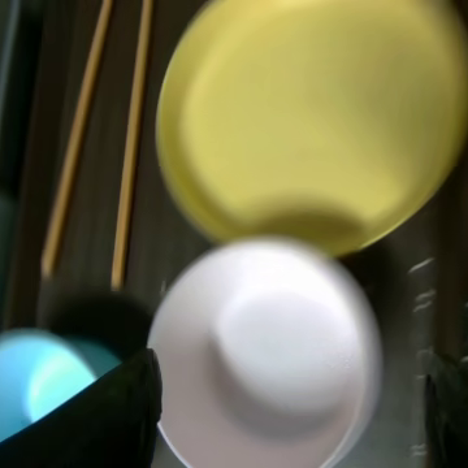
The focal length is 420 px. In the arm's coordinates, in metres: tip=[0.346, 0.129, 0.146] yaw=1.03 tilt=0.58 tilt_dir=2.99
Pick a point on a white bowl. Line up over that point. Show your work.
White bowl: at (263, 342)
Where the gripper would land: (348, 325)
Gap right in the image ≈ -0.050 m
Gap up in the image ≈ -0.012 m
Image right, in the arm's axes = (cos(yaw), sin(yaw)) = (cos(1.03), sin(1.03)) = (0.515, 0.857)
Image up, in the arm's axes = (-sin(yaw), cos(yaw)) = (-0.857, 0.515)
Move = gap right * image right + gap up * image up = -0.050 * (0.515, 0.857) + (-0.012) * (-0.857, 0.515) = (-0.015, -0.049) m
Target = tip + move = (0.346, 0.129) + (-0.015, -0.049) = (0.331, 0.080) m
Length of the move = sqrt((-0.015)^2 + (-0.049)^2) = 0.051 m
Lined up already (within 0.02 m)? 0.051 >= 0.02, so no
